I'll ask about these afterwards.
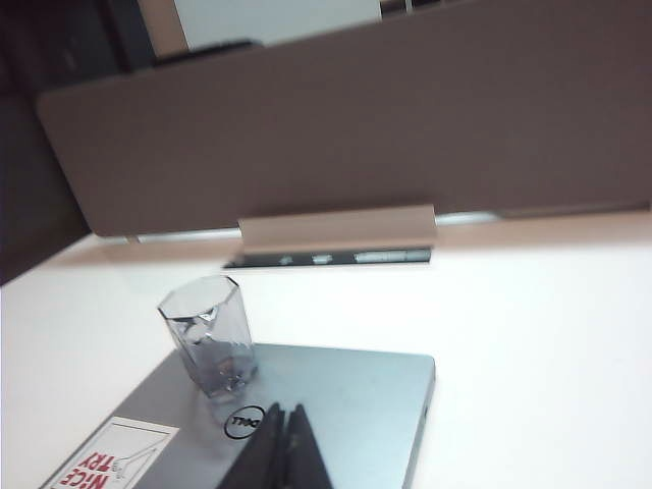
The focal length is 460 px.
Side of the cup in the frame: left.
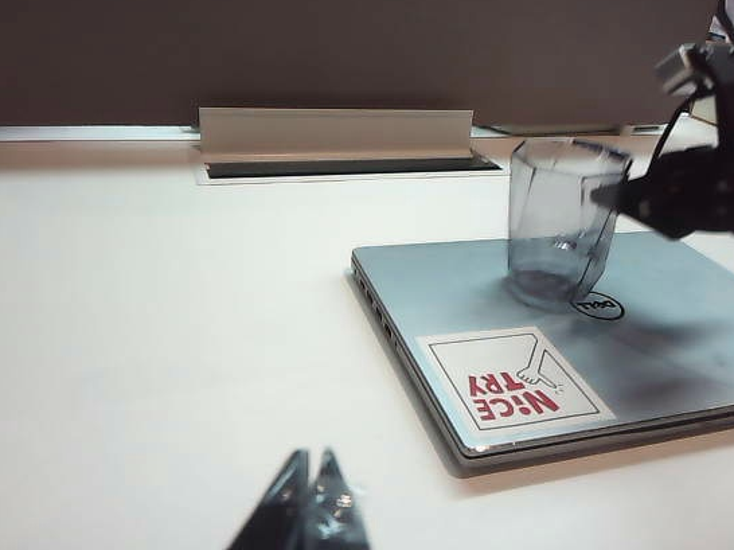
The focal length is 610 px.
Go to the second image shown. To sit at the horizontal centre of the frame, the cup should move left.
